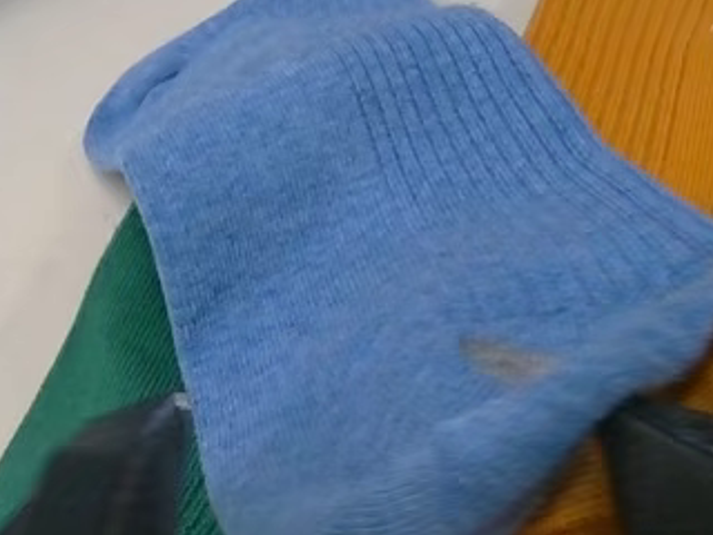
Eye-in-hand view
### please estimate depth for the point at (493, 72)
About 5.8 inches.

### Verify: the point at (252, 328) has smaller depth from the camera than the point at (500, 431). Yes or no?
No.

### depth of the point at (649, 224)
About 4.5 inches.

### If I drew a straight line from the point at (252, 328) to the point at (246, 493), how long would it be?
About 1.1 inches.

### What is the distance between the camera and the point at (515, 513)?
About 3.5 inches.

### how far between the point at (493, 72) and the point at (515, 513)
About 3.2 inches.

